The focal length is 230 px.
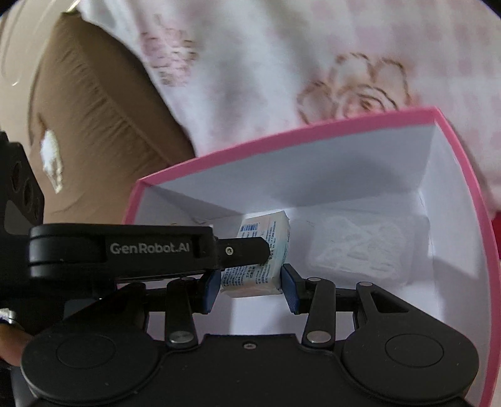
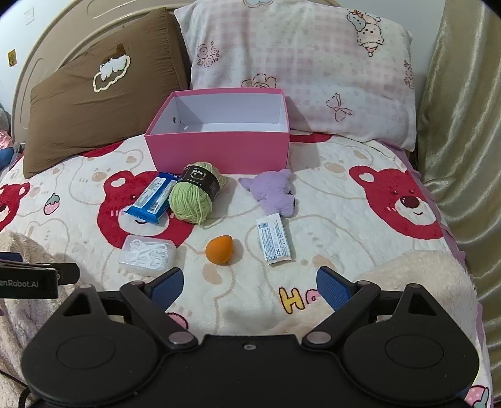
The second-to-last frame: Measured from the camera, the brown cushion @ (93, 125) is twenty-two centimetres away.
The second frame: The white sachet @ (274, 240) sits thirty-seven centimetres from the camera.
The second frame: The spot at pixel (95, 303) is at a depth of seven centimetres.
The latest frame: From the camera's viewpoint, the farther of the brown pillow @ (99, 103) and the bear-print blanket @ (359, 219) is the brown pillow.
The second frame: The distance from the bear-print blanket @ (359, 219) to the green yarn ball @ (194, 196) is thirty-one centimetres.
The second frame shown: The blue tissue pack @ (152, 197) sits forty-three centimetres from the camera.
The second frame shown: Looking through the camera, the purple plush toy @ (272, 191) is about forty-two centimetres away.
